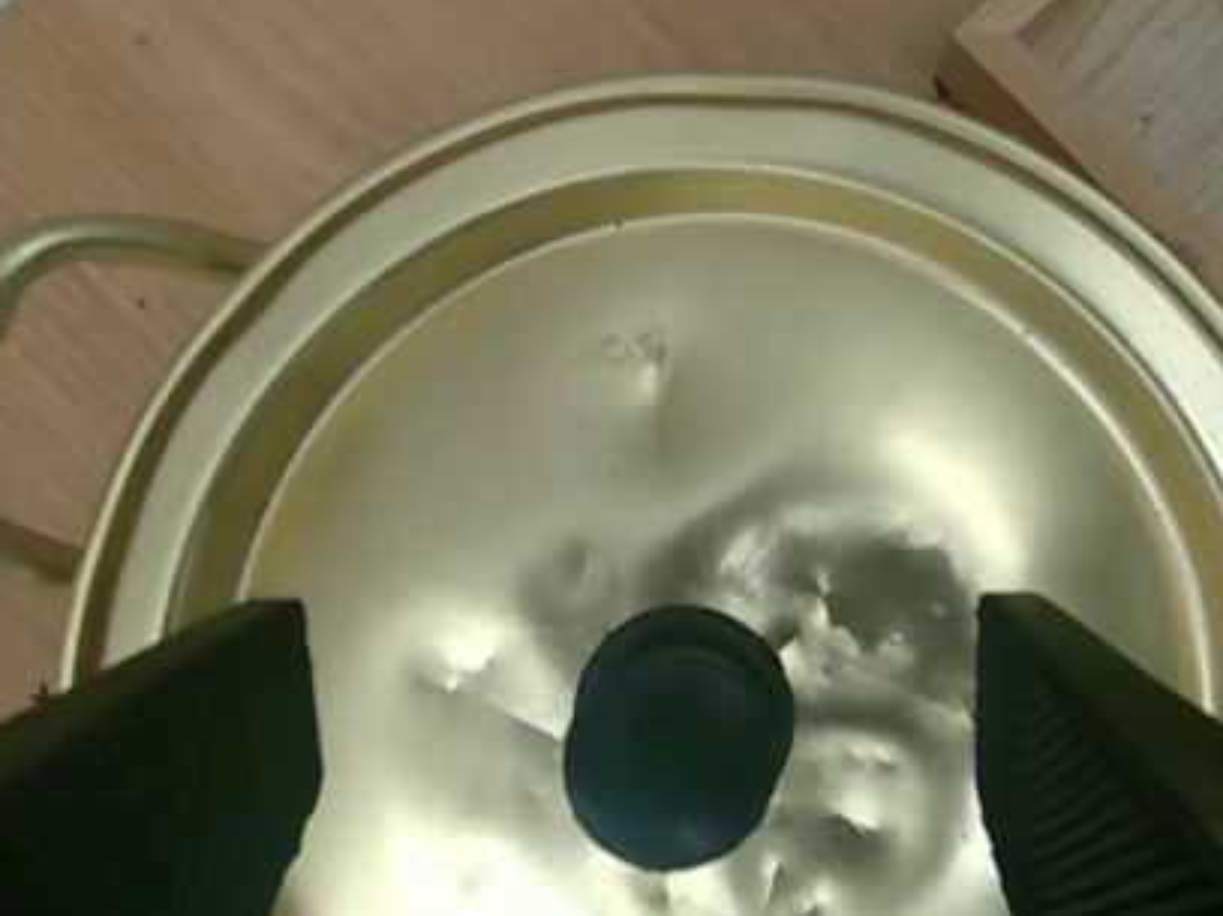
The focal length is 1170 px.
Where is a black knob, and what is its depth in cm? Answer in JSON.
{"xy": [680, 710], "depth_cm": 12.4}
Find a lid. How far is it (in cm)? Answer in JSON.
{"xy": [794, 358], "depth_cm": 15.9}
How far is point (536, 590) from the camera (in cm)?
15.4
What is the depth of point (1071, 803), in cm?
8.9
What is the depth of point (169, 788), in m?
0.09
